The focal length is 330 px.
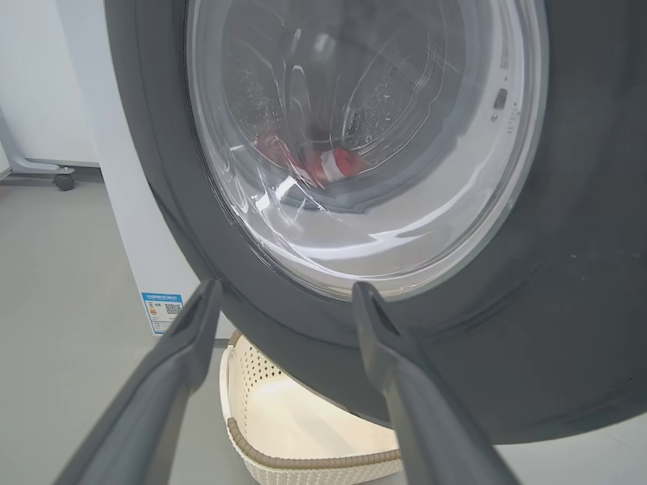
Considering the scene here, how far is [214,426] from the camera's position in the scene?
468mm

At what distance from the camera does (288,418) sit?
0.491 metres

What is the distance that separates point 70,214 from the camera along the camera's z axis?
871mm

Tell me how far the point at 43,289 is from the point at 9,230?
0.998ft

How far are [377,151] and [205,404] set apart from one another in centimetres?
46.1

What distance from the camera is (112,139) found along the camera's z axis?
1.160 feet

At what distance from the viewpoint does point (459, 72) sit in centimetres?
37.5

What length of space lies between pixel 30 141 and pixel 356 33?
1.072 metres

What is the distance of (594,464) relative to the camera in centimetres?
50.2

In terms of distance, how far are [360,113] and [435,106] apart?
0.089 meters

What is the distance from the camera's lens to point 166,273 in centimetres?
46.7

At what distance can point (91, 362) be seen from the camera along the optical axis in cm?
52.0

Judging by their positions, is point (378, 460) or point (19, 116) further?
point (19, 116)

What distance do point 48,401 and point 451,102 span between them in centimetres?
70.6

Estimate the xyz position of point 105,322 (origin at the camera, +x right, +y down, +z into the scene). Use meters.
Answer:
(-0.427, 0.157, 0.593)

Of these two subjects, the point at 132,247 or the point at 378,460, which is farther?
the point at 132,247

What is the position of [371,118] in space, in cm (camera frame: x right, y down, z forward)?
(6.1, -15.8, 43.3)

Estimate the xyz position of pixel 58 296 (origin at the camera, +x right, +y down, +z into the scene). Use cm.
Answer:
(-55.6, 11.4, 62.6)

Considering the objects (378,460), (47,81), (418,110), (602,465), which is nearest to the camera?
(378,460)

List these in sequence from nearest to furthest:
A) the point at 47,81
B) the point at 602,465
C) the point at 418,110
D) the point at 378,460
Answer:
the point at 378,460
the point at 418,110
the point at 602,465
the point at 47,81

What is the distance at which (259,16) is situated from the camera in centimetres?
33.9

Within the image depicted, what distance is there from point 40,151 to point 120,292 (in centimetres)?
64.6
